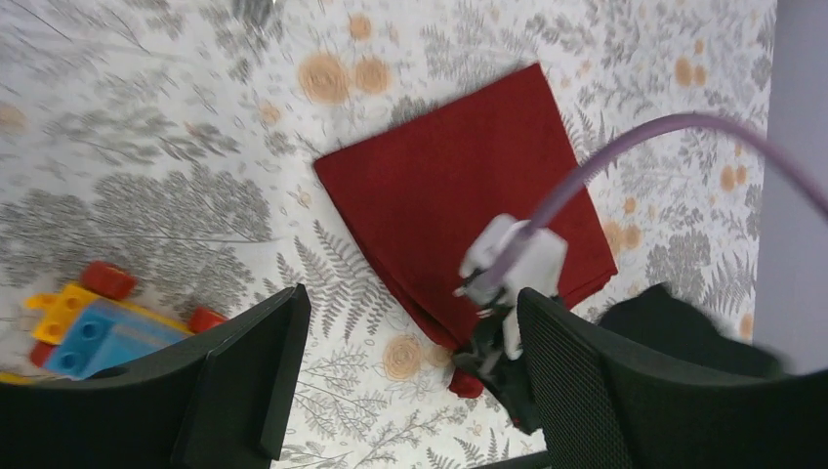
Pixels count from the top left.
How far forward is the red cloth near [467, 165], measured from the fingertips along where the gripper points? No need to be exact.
22 cm

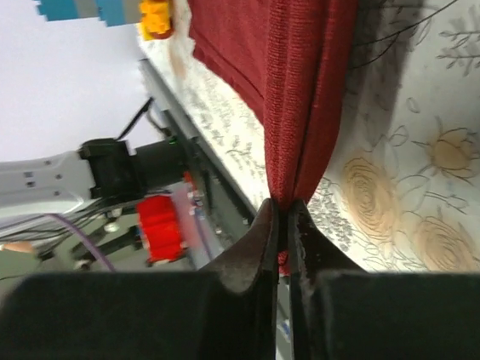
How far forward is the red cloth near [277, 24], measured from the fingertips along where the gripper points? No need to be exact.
4 cm

